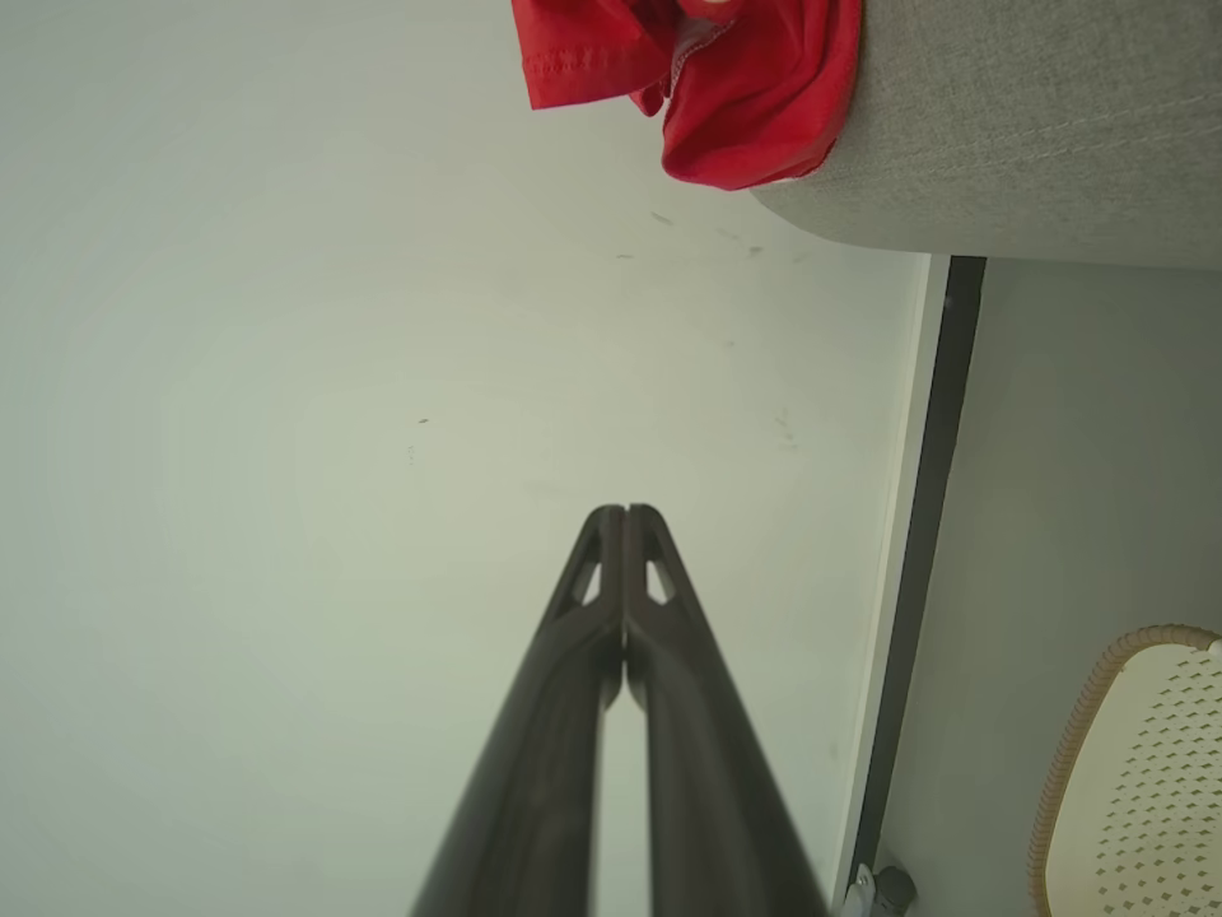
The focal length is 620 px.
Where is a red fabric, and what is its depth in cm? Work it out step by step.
Pixel: (759, 93)
Edge pixels: (530, 94), (849, 94)
Size in pixels = 849 − 530 = 319 px
True size ≈ 12.2 cm
Distance from the camera = focal length × true size ÷ size in pixels = 620 × 12.2 ÷ 319 = 23.7 cm
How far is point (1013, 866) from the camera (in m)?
0.654
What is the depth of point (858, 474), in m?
0.709
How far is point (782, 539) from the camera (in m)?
0.734
